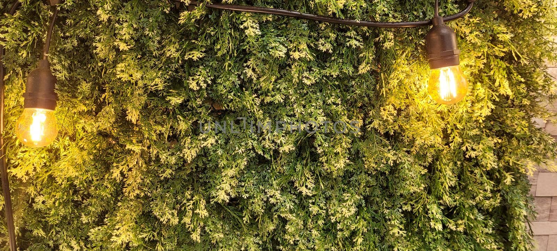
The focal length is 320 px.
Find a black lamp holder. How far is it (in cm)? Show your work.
Pixel: (441, 45)
Edge pixels: (437, 16), (444, 67)
Apparent size = √((444 − 437)² + (67 − 16)²) = 51 px
Real size ≈ 5.6 cm
Distance = focal length × real size ÷ apparent size = 320 × 5.6 ÷ 51 = 35.1 cm
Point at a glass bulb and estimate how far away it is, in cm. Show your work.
Pixel: (37, 127)
Edge pixels: (15, 133), (55, 122)
Apparent size = √((55 − 15)² + (133 − 122)²) = 41 px
Real size ≈ 4.5 cm
Distance = focal length × real size ÷ apparent size = 320 × 4.5 ÷ 41 = 35.1 cm
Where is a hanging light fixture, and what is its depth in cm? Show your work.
Pixel: (39, 102)
Edge pixels: (33, 147), (53, 8)
Apparent size = √((53 − 33)² + (147 − 8)²) = 140 px
Real size ≈ 15.3 cm
Distance = focal length × real size ÷ apparent size = 320 × 15.3 ÷ 140 = 35.0 cm
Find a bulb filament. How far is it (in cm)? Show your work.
Pixel: (447, 84)
Edge pixels: (446, 68), (448, 100)
Apparent size = √((448 − 446)² + (100 − 68)²) = 32 px
Real size ≈ 3.7 cm
Distance = focal length × real size ÷ apparent size = 320 × 3.7 ÷ 32 = 37.0 cm
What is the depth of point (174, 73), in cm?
37.4
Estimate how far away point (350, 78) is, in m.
0.408
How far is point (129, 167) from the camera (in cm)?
39.0
